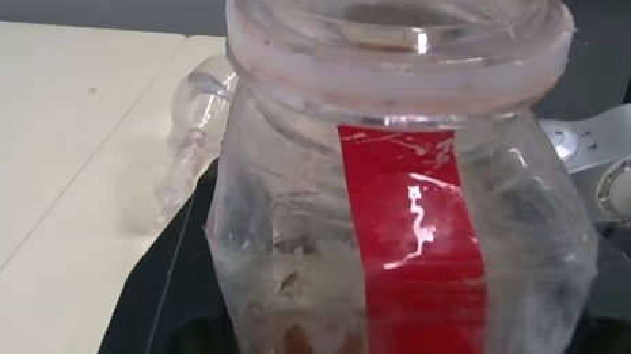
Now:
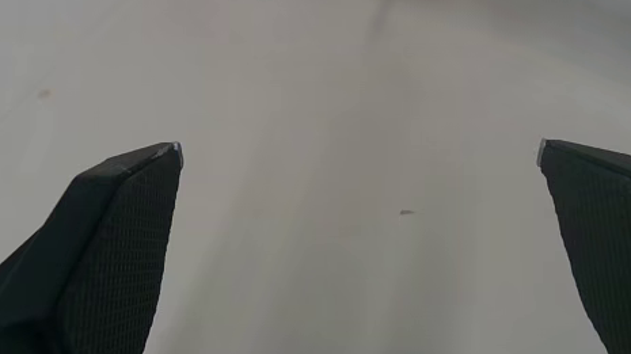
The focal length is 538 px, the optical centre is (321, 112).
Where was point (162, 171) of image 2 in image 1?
on the gripper
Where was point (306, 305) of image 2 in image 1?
out of view
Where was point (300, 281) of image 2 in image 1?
out of view
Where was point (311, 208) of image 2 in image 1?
out of view
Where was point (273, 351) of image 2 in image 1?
out of view
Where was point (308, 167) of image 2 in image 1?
out of view
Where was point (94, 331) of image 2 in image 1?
on the gripper
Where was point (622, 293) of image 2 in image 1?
on the gripper
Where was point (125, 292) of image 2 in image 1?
on the gripper
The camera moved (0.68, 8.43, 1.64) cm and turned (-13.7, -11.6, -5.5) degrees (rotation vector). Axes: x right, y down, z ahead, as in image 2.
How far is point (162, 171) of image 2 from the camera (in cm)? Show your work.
Same point in image 1: it moves with the camera, so can't triangulate
Depth by eye ≈ 9.4 cm
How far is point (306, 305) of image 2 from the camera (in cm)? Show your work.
Same point in image 1: out of view, so can't triangulate
Depth by eye ≈ 21.1 cm
